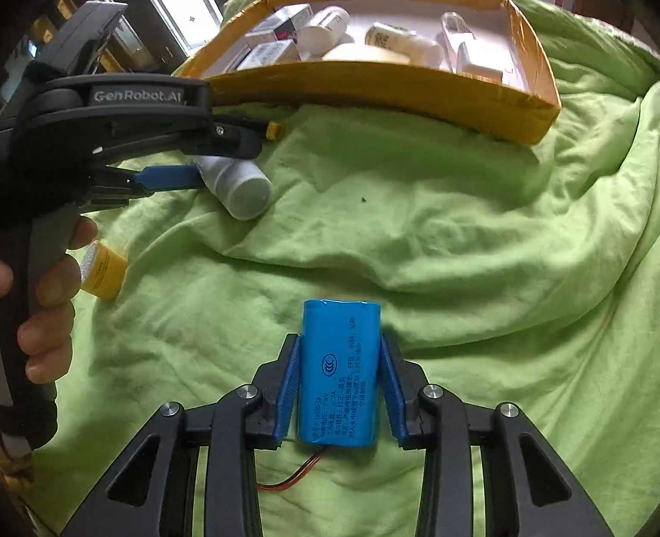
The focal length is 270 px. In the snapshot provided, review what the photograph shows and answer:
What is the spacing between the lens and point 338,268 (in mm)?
128

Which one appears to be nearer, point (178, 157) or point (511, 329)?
point (511, 329)

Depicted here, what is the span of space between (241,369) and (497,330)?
0.391 feet

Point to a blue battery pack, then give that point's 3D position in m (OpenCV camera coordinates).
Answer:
(340,372), at (0.004, 0.041, 0.099)

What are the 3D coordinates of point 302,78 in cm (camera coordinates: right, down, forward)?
(-1.9, -12.3, 13.9)

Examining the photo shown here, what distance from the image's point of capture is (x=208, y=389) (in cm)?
11.0

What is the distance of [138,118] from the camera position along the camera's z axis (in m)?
0.06

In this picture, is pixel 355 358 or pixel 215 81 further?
pixel 215 81

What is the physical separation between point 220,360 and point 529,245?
156mm

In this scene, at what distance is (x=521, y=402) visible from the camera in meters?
0.09

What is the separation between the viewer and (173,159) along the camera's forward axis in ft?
0.58

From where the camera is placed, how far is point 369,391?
97mm

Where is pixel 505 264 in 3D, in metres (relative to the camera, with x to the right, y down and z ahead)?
(0.077, -0.002, 0.098)

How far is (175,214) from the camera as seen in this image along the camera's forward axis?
0.17m

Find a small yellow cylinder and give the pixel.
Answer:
[104,271]

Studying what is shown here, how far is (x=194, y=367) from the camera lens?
115 mm

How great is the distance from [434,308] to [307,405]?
0.07 metres

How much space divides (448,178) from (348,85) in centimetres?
8.4

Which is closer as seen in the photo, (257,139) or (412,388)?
(412,388)
